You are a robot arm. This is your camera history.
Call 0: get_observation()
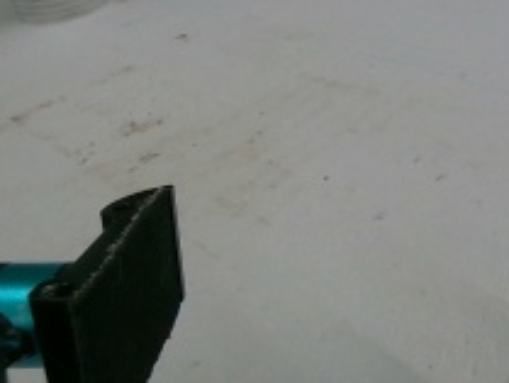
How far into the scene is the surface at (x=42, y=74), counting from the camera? About 13.4 in
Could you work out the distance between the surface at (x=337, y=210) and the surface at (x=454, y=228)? About 1.7 in
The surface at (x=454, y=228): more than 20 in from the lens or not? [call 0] No
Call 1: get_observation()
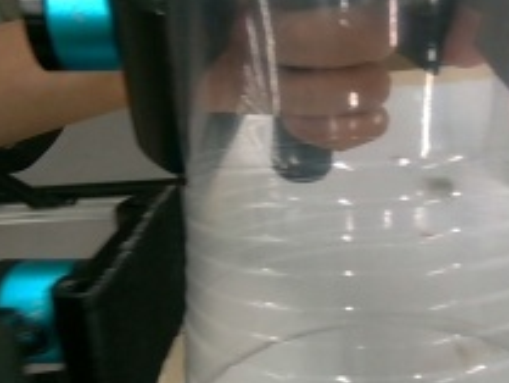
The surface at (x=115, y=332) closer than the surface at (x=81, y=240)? Yes
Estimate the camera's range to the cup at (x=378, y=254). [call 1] About 2.9 in
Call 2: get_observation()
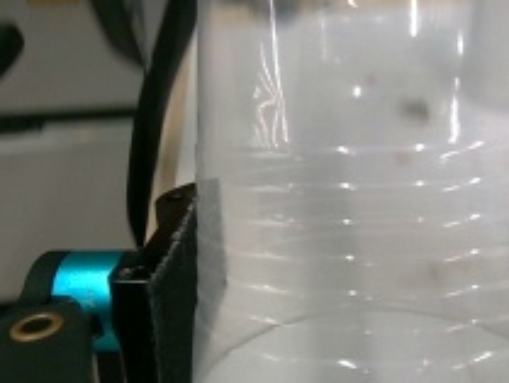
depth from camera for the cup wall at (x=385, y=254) About 2.9 in
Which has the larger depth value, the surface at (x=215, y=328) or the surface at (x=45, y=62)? The surface at (x=45, y=62)
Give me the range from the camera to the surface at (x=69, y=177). About 54.7 in
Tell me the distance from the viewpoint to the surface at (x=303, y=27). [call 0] About 13.4 in
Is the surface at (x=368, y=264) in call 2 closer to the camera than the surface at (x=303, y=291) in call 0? Yes
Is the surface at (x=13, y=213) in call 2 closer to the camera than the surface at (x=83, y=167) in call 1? Yes
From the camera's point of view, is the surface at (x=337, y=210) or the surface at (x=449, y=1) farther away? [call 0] The surface at (x=449, y=1)
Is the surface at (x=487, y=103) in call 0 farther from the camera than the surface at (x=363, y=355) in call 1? Yes
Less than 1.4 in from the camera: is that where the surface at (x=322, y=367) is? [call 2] No
